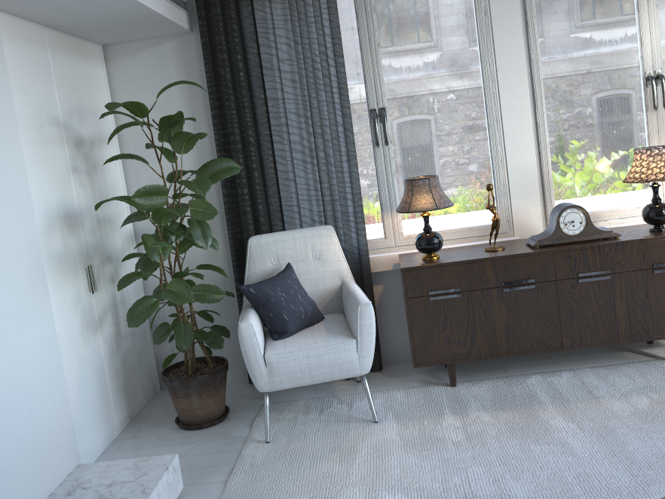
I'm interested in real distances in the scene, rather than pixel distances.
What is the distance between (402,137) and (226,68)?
0.97m

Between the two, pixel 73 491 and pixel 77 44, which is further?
pixel 77 44

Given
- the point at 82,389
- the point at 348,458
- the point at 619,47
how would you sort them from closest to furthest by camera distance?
the point at 348,458 < the point at 82,389 < the point at 619,47

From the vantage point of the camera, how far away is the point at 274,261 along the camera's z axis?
10.8ft

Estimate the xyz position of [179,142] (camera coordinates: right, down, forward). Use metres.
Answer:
(-0.65, -0.46, 2.84)

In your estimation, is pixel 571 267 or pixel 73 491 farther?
pixel 571 267

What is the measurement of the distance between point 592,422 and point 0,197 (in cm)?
233

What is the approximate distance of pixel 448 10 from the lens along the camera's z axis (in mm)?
3373

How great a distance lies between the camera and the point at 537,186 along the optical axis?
3465mm

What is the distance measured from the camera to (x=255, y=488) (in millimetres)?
2512

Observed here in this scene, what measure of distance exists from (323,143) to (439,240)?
2.52 ft

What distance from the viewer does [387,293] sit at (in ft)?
11.9

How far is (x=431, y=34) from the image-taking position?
3.40 meters

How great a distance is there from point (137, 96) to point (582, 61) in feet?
7.65

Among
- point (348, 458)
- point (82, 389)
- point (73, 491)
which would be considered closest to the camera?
point (73, 491)

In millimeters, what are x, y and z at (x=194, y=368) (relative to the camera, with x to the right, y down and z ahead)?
(-658, 567, 3255)

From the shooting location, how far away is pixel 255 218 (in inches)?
137

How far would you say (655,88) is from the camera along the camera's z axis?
3.28 metres

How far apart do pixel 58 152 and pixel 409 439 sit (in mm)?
1915

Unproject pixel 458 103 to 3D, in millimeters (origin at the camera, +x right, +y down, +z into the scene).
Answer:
(661, -763, 3445)

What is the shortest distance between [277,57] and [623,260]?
6.32 feet

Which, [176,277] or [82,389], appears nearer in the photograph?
[82,389]

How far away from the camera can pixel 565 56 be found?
337 centimetres
